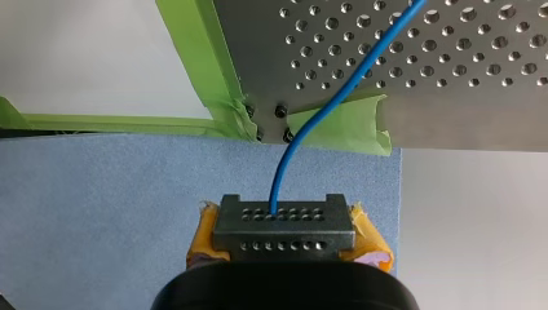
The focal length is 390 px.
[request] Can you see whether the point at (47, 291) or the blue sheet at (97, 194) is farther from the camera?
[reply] The point at (47, 291), it's more distant.
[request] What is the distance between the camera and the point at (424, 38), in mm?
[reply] 251 mm or so.
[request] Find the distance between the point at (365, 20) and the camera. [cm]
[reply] Roughly 25.0 cm.
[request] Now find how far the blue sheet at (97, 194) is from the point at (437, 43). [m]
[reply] Approximately 0.418 m.
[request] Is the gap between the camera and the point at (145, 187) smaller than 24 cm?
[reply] nope
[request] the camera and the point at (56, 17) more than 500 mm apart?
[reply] nope
